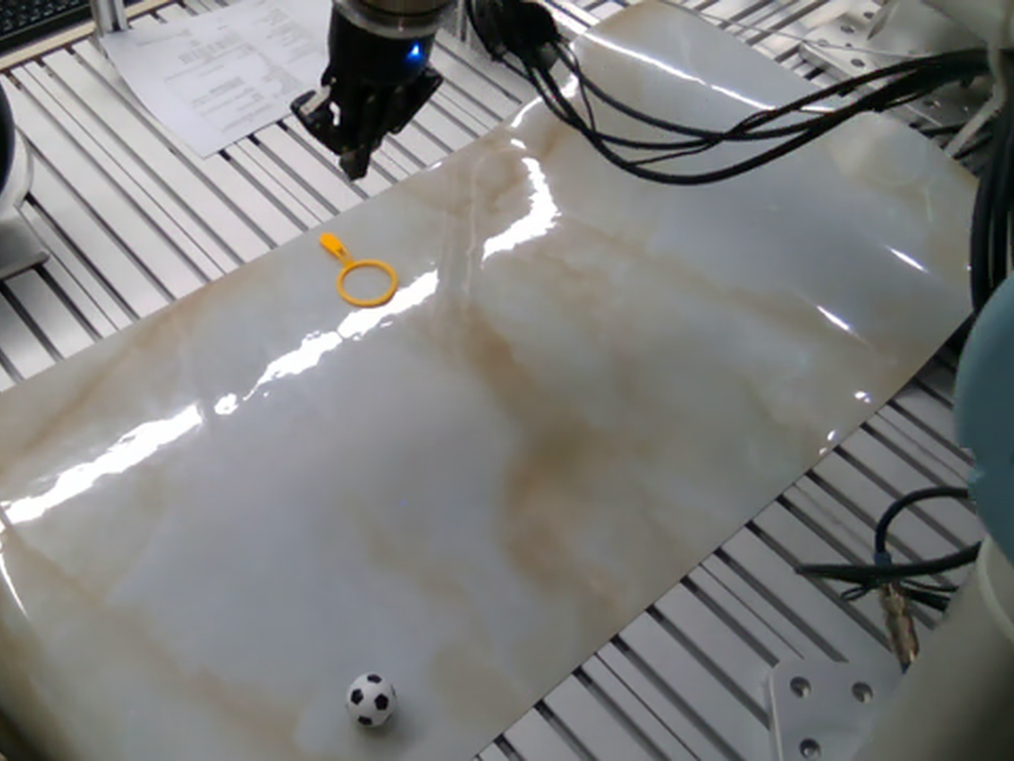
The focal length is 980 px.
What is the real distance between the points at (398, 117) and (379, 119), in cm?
2.4
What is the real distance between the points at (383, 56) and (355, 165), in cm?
13.6
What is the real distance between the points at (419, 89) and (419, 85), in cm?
0.6
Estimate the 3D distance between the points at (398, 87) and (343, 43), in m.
0.065
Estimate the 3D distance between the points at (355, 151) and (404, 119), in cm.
4.6
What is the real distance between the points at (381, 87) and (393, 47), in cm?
6.6
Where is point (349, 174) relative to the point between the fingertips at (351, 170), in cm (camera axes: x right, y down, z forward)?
-0.1, 0.5, -0.8
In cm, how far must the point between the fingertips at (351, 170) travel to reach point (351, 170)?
1.4
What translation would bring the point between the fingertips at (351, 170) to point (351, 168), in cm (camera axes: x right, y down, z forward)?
0.1, 0.1, -1.5
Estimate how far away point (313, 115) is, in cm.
70.7
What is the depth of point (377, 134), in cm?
76.7
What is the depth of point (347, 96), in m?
0.710
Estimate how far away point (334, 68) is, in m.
0.692
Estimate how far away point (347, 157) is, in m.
0.780
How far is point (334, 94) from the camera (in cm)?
70.2
